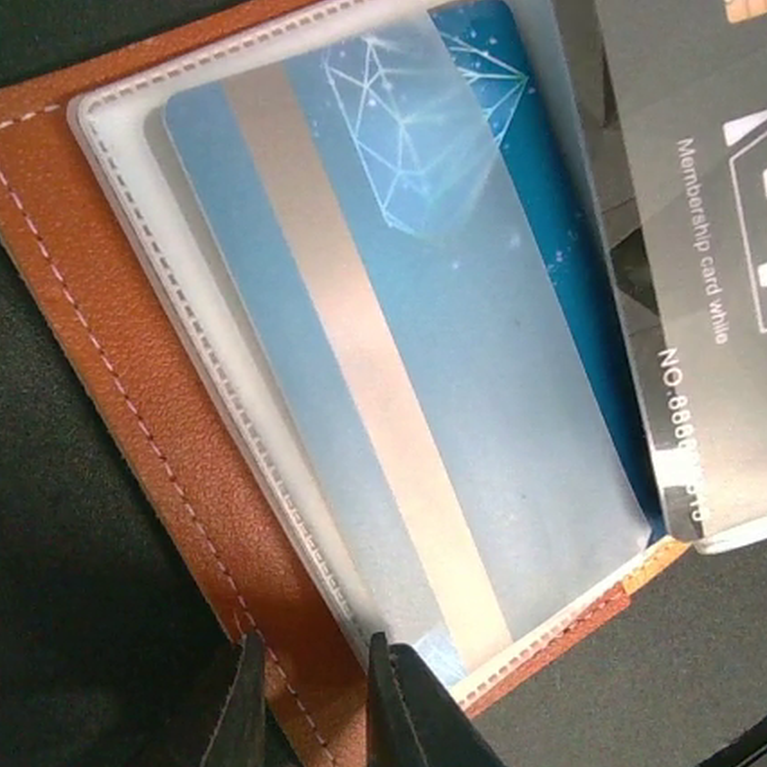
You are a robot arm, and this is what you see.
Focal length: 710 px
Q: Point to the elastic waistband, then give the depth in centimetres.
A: I can't spot any elastic waistband.
Q: fingertips—the blue card near 456,359 distance?
A: That's about 4.8 cm.
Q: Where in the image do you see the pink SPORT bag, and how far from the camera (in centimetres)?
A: I can't see the pink SPORT bag here.
